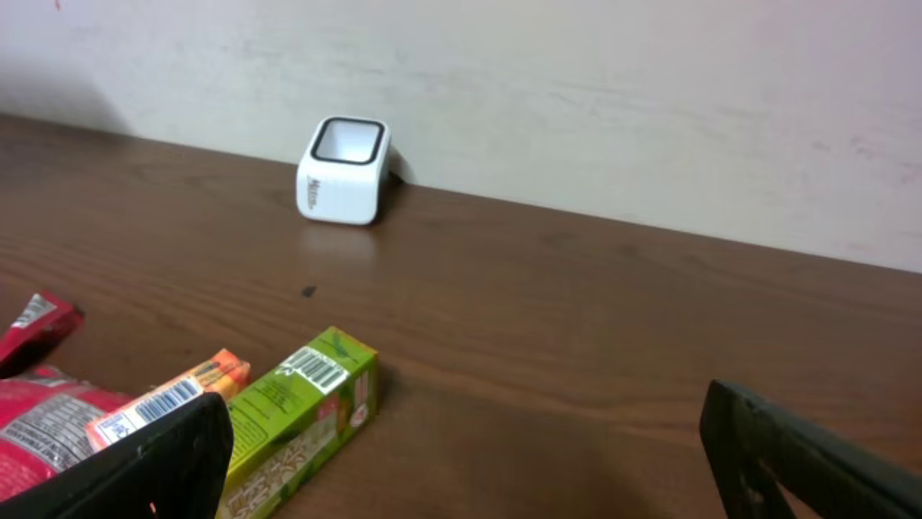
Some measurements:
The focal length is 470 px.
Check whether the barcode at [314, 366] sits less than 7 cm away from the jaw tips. No
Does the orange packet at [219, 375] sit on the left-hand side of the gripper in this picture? Yes
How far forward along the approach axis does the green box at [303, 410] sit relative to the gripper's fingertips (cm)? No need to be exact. Around 10 cm
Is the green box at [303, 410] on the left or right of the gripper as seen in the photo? Left
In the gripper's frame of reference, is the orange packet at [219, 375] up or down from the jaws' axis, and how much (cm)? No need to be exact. 9 cm down
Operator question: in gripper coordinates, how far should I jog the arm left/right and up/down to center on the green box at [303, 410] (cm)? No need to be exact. 8 cm left; 9 cm down
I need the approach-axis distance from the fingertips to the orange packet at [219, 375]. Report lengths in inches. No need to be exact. Around 5 in
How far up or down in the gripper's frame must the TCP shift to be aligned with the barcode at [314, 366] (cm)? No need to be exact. 9 cm down
